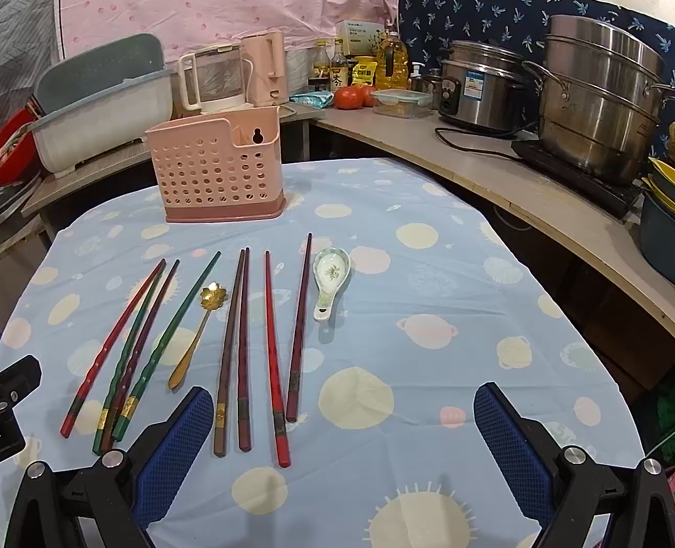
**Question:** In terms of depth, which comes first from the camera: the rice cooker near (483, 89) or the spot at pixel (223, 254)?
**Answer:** the spot at pixel (223, 254)

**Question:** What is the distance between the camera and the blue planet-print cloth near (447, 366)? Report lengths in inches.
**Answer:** 9.5 inches

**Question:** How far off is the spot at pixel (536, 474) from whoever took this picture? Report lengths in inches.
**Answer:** 2.3 inches

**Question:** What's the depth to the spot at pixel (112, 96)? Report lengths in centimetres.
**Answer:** 54.0 centimetres

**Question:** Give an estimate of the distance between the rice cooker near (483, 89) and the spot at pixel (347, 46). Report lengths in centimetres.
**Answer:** 67.3 centimetres

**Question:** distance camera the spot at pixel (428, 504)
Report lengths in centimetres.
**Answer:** 15.5 centimetres

